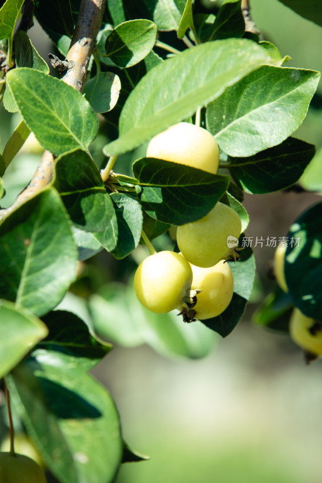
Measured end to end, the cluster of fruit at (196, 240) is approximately eight centimetres.
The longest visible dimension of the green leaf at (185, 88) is six centimetres.
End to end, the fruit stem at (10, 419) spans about three centimetres.
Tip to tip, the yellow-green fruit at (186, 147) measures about three centimetres.
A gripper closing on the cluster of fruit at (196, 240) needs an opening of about four centimetres.
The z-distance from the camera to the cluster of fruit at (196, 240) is twenty-six centimetres.
